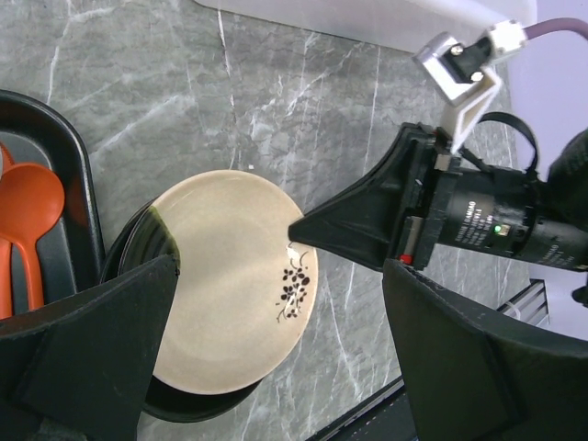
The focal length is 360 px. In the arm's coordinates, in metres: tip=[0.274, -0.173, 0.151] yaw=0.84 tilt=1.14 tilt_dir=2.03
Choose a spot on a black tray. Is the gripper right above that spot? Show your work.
Black tray: pixel (38, 135)
Where the gripper would land: (163, 264)
Error right in the picture ≈ -0.082 m
Error up in the picture ≈ 0.073 m
Picture right, in the arm's axes = (cos(yaw), sin(yaw)) = (cos(0.84), sin(0.84)) = (0.667, 0.745)
Picture up, in the arm's axes = (-sin(yaw), cos(yaw)) = (-0.745, 0.667)
Move = error right · picture right + error up · picture up = -0.082 · (0.667, 0.745) + 0.073 · (-0.745, 0.667) = (-0.109, -0.012) m
Target = tip + move = (0.274, -0.173) + (-0.109, -0.012) = (0.165, -0.185) m
Length of the move = √((-0.109)² + (-0.012)²) = 0.110 m
Lined up (within 0.02 m)? 0.110 ≥ 0.02, so no
